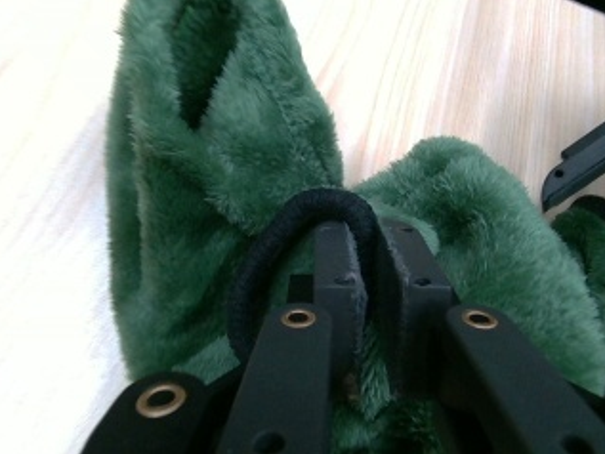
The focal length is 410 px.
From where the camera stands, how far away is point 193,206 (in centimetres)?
12.8

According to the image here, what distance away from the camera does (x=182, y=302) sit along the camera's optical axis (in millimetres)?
121

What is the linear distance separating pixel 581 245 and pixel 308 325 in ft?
0.47

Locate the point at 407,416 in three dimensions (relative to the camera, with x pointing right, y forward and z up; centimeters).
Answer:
(2.2, 8.7, -4.1)

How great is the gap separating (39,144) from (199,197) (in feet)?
0.26

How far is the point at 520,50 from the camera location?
238 mm

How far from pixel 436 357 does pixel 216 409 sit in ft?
0.13

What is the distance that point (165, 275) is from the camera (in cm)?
12.8

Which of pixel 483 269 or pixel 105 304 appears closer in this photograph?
pixel 483 269

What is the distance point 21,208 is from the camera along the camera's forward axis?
14.9 centimetres

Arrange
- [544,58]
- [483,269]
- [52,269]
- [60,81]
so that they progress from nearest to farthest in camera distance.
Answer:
[483,269]
[52,269]
[60,81]
[544,58]

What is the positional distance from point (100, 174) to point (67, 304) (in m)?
0.05

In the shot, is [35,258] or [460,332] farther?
[35,258]

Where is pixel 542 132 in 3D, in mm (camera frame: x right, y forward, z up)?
(127, 211, 50)

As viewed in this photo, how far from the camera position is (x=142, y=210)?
126 mm

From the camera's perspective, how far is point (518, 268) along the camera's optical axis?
0.291 ft

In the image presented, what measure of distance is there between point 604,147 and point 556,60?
12.6 cm

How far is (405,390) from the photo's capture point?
0.259 ft

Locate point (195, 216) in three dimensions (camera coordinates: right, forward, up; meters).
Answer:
(-0.033, 0.129, 0.003)

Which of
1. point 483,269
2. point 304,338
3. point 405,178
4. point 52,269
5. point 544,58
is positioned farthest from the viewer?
point 544,58

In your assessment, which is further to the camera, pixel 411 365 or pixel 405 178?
pixel 405 178

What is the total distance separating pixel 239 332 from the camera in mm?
101

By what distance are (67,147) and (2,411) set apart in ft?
0.30
